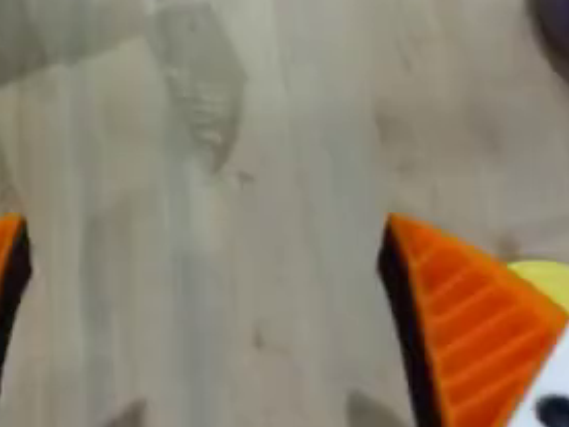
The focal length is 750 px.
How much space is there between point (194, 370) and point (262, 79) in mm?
166

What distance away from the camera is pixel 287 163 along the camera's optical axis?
40.4 centimetres

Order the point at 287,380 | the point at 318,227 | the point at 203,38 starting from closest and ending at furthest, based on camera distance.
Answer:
1. the point at 287,380
2. the point at 318,227
3. the point at 203,38

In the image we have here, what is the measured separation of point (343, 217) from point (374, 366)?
7.7cm

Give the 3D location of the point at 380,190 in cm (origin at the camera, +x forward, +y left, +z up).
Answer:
(40.0, -4.9, 1.2)

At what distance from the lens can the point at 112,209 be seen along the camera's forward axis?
39.3 cm

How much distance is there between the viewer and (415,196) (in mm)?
400

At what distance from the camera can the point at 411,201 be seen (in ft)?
1.307

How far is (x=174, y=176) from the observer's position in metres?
0.400

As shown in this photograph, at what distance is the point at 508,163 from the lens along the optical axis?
16.04 inches

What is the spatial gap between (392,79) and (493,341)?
11.66 inches

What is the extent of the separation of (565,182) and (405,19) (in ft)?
0.409

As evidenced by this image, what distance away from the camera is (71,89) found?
1.373 feet

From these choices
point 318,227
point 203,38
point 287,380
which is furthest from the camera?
point 203,38

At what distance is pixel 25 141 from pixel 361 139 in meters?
0.184

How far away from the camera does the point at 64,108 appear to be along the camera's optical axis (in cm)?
41.4

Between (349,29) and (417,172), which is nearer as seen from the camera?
(417,172)

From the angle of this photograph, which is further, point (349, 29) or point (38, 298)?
point (349, 29)

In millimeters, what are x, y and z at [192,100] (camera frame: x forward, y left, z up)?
(418, 51, 63)

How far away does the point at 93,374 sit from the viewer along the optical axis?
0.360 metres

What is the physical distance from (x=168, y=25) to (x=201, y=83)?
44 millimetres

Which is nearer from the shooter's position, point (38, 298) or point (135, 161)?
point (38, 298)

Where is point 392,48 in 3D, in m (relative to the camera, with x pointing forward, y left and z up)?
(0.432, -0.059, 0.092)
